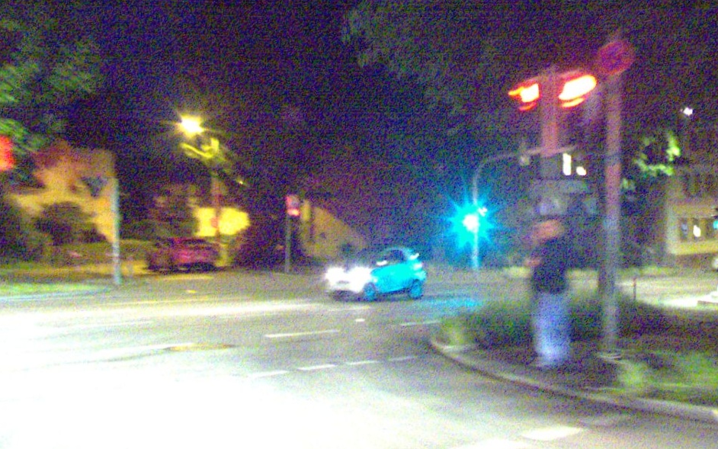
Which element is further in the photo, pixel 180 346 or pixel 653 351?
pixel 180 346

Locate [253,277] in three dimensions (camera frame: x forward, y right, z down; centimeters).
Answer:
(2708, -364, 182)

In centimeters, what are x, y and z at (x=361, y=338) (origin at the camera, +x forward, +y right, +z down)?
(1217, 6, 175)

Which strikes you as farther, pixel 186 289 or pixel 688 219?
pixel 688 219

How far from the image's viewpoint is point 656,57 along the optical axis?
1041cm

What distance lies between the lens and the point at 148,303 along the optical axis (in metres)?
18.3

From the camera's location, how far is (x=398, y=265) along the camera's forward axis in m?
22.1

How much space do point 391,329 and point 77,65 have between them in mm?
13231

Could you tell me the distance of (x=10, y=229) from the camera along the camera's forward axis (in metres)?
37.0

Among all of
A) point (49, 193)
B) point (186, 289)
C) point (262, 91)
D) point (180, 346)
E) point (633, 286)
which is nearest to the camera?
point (180, 346)

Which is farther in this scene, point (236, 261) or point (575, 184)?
point (575, 184)

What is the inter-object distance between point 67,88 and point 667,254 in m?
39.0

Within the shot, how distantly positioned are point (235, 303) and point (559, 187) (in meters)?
26.9

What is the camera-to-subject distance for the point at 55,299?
1905 cm

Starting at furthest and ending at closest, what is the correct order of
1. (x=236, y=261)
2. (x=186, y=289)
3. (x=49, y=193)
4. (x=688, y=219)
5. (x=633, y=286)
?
(x=49, y=193) > (x=688, y=219) > (x=236, y=261) > (x=186, y=289) > (x=633, y=286)

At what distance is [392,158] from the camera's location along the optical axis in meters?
48.7

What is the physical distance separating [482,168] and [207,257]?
13.5m

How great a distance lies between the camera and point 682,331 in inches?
514

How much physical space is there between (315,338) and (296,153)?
99.2 feet

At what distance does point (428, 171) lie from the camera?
1532 inches

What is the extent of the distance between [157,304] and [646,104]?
1154 centimetres

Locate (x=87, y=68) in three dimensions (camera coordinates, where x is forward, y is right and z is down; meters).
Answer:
(21.74, -7.38, -4.13)

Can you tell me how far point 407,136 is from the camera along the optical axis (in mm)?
41404
